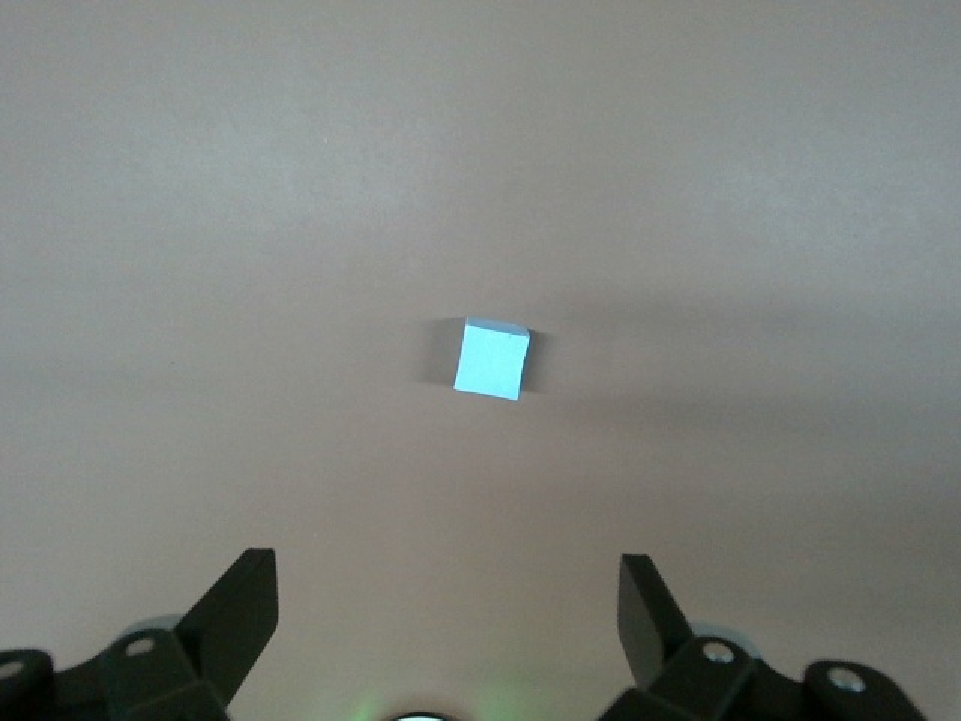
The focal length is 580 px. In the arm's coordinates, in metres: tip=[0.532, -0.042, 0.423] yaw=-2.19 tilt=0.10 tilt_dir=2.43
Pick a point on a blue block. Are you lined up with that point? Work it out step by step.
Blue block: pixel (496, 346)
Going straight down, the gripper lands at: (477, 360)
Offset right in the picture ≈ 0.017 m
Offset up in the picture ≈ 0.012 m
Picture right, in the arm's axes = (cos(yaw), sin(yaw)) = (cos(-2.19), sin(-2.19)) = (-0.580, -0.814)
Picture up, in the arm's axes = (-sin(yaw), cos(yaw)) = (0.814, -0.580)
Move = offset right × picture right + offset up × picture up = 0.017 × (-0.580, -0.814) + 0.012 × (0.814, -0.580) = (0.000, -0.021) m
Goal = tip + move = (0.532, -0.042) + (0.000, -0.021) = (0.532, -0.063) m
Distance to move = √(0.000² + (-0.021)²) = 0.021 m
Lined up (within 0.02 m)? 0.021 ≥ 0.02, so no
